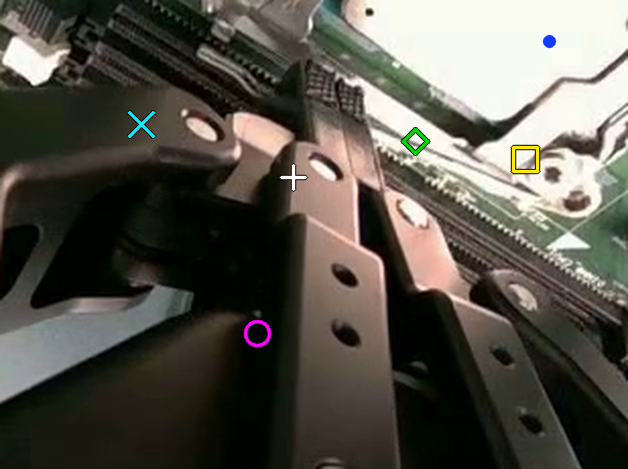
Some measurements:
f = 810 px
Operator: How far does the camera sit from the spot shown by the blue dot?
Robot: 0.142 meters.
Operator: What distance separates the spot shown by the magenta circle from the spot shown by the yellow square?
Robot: 0.087 meters.
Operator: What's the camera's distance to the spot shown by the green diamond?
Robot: 0.167 meters.
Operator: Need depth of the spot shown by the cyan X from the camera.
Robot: 0.110 meters.
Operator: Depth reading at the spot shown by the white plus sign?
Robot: 0.118 meters.
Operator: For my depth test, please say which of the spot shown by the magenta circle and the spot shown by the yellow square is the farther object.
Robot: The spot shown by the yellow square.
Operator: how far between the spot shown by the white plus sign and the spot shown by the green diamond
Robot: 0.055 meters.
